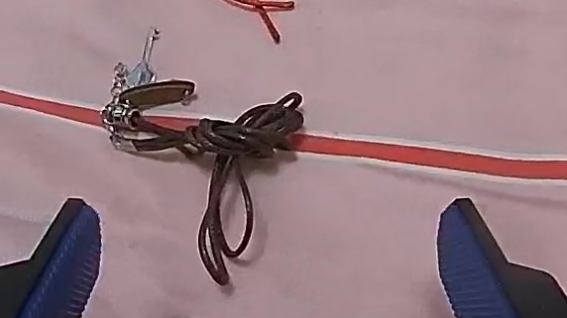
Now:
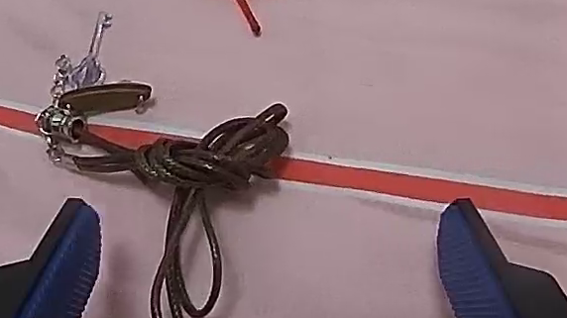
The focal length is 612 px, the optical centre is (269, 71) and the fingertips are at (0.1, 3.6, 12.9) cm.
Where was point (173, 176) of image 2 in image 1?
[214, 146]
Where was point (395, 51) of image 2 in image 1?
[388, 50]
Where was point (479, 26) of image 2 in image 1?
[458, 29]
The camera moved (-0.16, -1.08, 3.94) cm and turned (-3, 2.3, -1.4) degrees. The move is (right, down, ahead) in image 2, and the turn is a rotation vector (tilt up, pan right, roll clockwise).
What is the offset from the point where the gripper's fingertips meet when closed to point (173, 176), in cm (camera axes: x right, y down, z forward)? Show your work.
In image 1: (214, 146)
Lens distortion: small
With the camera's turn undone = (214, 146) rotated by (3, -2.3, 1.4) degrees = (188, 112)
Shift in y = 112 − 176 = -64 px
Pixels from centre = 112 − 71 = 41 px
Depth = (focal length × move down − pixels from centre × move ahead) ÷ shift = (612 × (-1.08) − 41 × 3.94) ÷ (-64) = (-660.96 − 161.54) ÷ (-64) = -822.5 ÷ (-64) = 12.9 cm
Right of the camera = (x − centre x) × depth ÷ focal length = (173 − 269) × 12.9 ÷ 612 = -2.0 cm
Down from the camera = (y − centre y) × depth ÷ focal length = (176 − 71) × 12.9 ÷ 612 = 2.2 cm
From the fingertips = (right, down, depth) − fingertips = (-2.0, 2.2, 12.9) − (0.1, 3.6, 12.9) = (-2.1, -1.4, 0.0) cm
Between the fingers? maybe
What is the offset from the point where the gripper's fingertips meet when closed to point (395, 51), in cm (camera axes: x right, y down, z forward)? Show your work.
In image 1: (388, 50)
Lens distortion: small
With the camera's turn undone = (388, 50) rotated by (3, -2.3, 1.4) degrees = (364, 21)
Shift in x = 364 − 395 = -31 px
Pixels from centre = 364 − 269 = 95 px
Depth = (focal length × move right − pixels from centre × move ahead) ÷ shift = (612 × (-0.16) − 95 × 3.94) ÷ (-31) = (-97.92 − 374.3) ÷ (-31) = -472.22 ÷ (-31) = 15.2 cm
Right of the camera = (x − centre x) × depth ÷ focal length = (395 − 269) × 15.2 ÷ 612 = 3.1 cm
Down from the camera = (y − centre y) × depth ÷ focal length = (51 − 71) × 15.2 ÷ 612 = -0.5 cm
From the fingertips = (right, down, depth) − fingertips = (3.1, -0.5, 15.2) − (0.1, 3.6, 12.9) = (3.0, -4.1, 2.3) cm
Between the fingers? no
